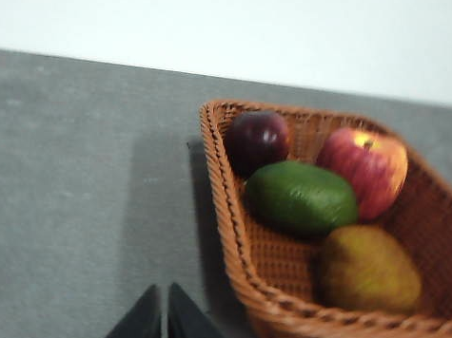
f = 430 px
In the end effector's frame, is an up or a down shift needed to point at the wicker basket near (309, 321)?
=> down
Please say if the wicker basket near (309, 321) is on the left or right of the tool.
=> right
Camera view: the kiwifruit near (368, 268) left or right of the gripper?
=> right
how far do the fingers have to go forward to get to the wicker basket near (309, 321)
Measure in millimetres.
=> 64 millimetres
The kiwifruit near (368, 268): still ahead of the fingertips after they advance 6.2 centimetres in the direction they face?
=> yes
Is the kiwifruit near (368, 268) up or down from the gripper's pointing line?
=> down
